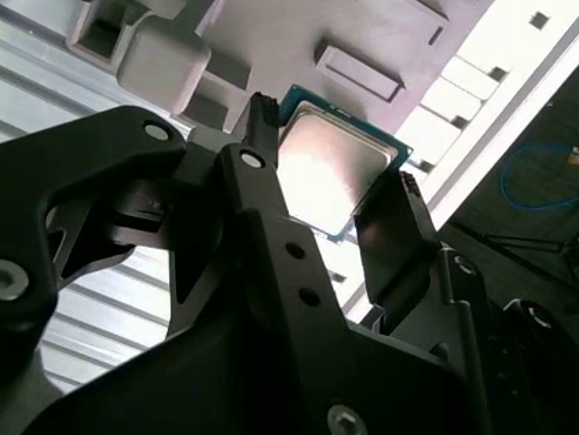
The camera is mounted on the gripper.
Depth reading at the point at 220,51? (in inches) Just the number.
13.4
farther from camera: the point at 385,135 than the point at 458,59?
Nope
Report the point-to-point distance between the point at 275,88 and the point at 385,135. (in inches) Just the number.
8.4
